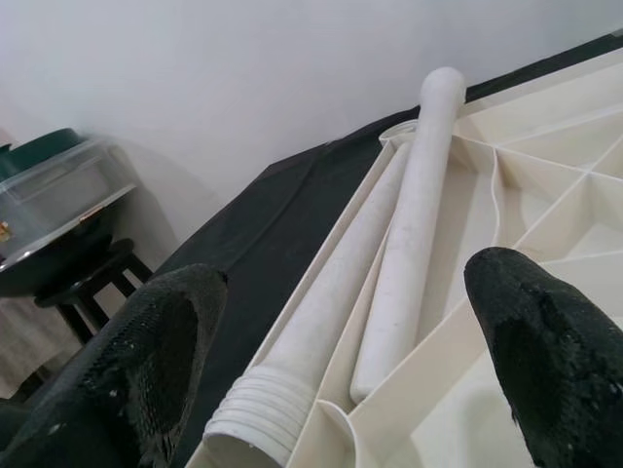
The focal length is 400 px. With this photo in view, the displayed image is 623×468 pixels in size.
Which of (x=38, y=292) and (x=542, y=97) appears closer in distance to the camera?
(x=542, y=97)

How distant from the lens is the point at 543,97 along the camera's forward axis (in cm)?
34.5

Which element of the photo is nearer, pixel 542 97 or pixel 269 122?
pixel 542 97

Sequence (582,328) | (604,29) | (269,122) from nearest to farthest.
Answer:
(582,328)
(604,29)
(269,122)

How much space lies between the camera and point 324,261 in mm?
277

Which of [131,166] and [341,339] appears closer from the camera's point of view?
[341,339]

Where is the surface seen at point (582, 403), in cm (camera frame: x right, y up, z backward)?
(4.2, -2.6, -6.1)

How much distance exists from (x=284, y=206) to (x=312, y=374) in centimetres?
35.2

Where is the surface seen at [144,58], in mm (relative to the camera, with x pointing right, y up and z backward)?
(-347, 355, -817)

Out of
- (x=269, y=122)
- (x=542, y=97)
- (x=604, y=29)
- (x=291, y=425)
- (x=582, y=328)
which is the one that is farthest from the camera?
(x=269, y=122)

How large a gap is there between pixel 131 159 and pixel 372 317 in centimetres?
95.8

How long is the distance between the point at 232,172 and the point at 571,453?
0.869 metres

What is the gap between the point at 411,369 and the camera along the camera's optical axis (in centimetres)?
15.4

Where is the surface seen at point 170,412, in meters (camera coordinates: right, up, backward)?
(-0.026, -0.033, -0.071)

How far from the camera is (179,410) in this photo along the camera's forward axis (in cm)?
7.5

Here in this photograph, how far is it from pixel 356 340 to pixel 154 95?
2.734 ft

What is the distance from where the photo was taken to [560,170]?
238 mm

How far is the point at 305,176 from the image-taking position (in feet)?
1.944

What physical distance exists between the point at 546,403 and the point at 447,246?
0.202 meters

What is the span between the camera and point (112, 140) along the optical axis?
974 mm

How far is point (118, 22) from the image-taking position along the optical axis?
31.22 inches

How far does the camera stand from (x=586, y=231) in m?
0.209

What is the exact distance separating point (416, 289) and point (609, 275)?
83 millimetres
